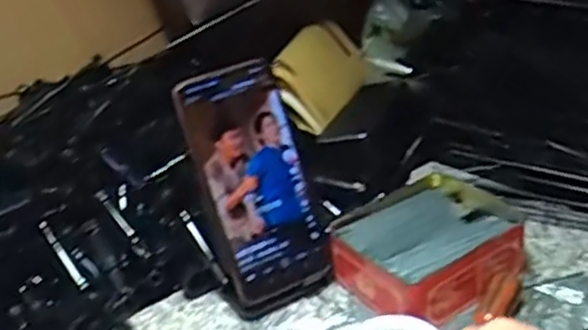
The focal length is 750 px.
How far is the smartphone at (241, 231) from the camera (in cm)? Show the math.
Edge pixels: (225, 66), (288, 304)
Actual size across the view: about 17.9 cm
Size in pixels = sqrt((288 - 225)^2 + (304 - 66)^2) = 246 px
Distance from the camera = focal length * actual size / size in pixels = 750 * 17.9 / 246 = 54.6 cm
